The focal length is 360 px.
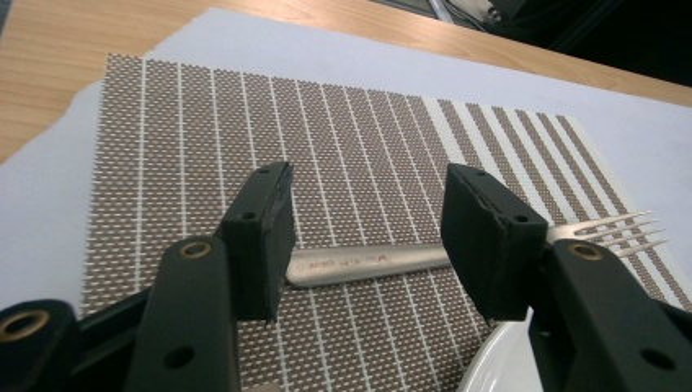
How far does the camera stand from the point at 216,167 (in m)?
0.13

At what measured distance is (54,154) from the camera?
0.11 m

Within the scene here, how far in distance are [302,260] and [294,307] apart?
0.02 m

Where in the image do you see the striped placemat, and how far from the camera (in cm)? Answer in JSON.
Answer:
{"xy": [245, 131], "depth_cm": 14.3}

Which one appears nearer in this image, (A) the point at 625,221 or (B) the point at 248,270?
(B) the point at 248,270

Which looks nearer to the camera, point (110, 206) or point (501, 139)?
point (110, 206)

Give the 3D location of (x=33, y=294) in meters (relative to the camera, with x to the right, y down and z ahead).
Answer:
(-0.081, 0.026, 0.091)

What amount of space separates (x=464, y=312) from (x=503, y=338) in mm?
23

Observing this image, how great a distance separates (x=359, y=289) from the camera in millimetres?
126

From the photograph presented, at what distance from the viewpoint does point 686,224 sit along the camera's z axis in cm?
25.0

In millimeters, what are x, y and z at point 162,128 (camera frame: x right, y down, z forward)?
(-67, -25, 129)

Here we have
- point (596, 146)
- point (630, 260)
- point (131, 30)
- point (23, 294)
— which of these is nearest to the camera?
point (23, 294)

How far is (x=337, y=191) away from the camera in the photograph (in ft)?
0.48

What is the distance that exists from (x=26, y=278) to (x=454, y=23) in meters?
2.05

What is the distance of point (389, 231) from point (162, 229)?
83 mm

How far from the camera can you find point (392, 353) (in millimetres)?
119

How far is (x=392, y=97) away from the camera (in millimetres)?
193

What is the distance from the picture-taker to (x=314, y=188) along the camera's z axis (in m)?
0.14
